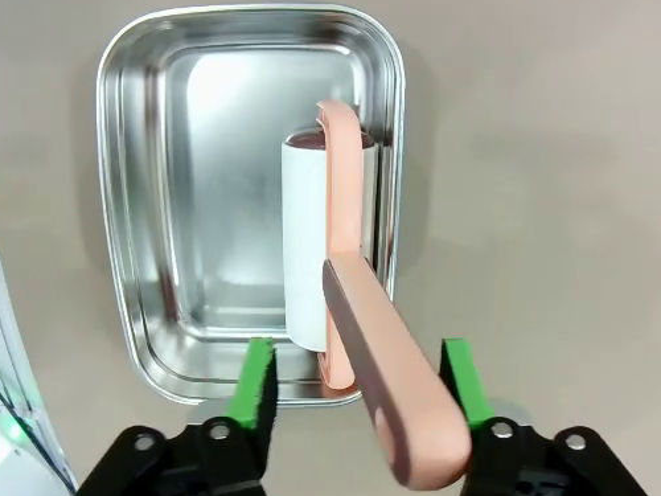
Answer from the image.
- estimated depth of the pink handle at [388, 410]: 11 cm
- distance from the lint roller at [304, 238] to the pan at [171, 184]: 9 cm
- camera-to-spot at [500, 367] distance: 29 cm
- the spot at [603, 401] z distance from camera: 31 cm
- depth at the pan at [171, 184]: 25 cm
- camera-to-lint roller at [304, 238] distance: 21 cm
